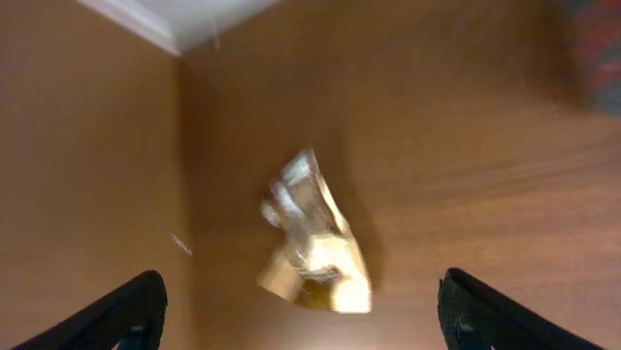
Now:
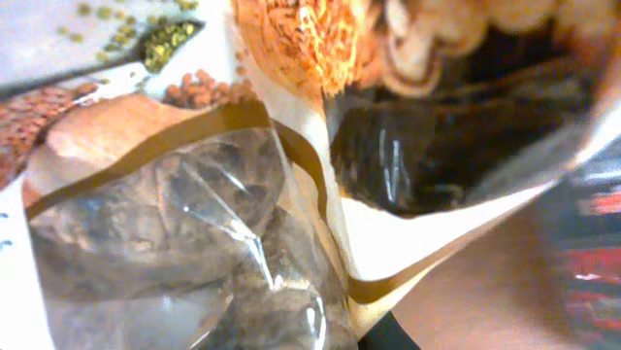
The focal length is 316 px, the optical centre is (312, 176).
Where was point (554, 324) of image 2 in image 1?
[575, 99]
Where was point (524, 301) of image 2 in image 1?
[546, 86]
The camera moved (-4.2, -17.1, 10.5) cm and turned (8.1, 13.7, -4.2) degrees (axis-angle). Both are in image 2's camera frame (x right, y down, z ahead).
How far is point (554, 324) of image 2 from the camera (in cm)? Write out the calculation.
In image 1: (575, 99)
Lens distortion: small
Corrected for the turn = (575, 99) rotated by (-8.1, -13.7, 4.2) degrees = (466, 167)
Shift in y = 167 − 324 = -157 px
Pixels from centre = 167 − 176 = -9 px
Depth = (focal length × move down − pixels from centre × move ahead) / shift = (316 × (-17.1) − (-9) × 10.5) / (-157) = (-5403.6 − (-94.5)) / (-157) = -5309.1 / (-157) = 33.8 cm
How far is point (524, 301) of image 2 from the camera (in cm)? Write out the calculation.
In image 1: (546, 86)
Lens distortion: small
Corrected for the turn = (546, 86) rotated by (-8.1, -13.7, 4.2) degrees = (444, 153)
Shift in y = 153 − 301 = -148 px
Pixels from centre = 153 − 176 = -23 px
Depth = (focal length × move down − pixels from centre × move ahead) / shift = (316 × (-17.1) − (-23) × 10.5) / (-148) = (-5403.6 − (-241.5)) / (-148) = -5162.1 / (-148) = 34.9 cm
